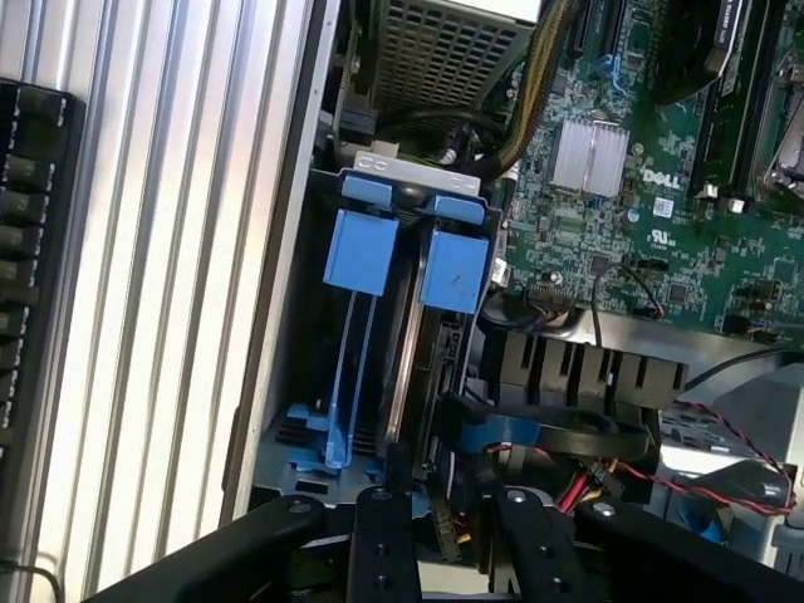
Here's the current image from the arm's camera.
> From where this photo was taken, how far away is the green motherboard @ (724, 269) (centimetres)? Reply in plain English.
33.2cm, roughly.
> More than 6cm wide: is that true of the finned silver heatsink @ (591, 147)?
No.
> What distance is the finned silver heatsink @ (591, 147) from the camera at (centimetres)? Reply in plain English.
About 30.9cm from the camera.
